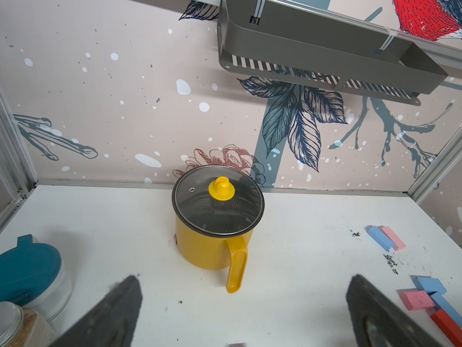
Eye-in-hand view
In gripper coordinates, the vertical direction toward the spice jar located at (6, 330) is down.
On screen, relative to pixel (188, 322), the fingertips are higher.
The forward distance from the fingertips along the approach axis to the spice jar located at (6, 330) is 5.8 cm.
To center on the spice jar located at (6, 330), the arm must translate left.
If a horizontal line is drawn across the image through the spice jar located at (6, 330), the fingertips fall above it.
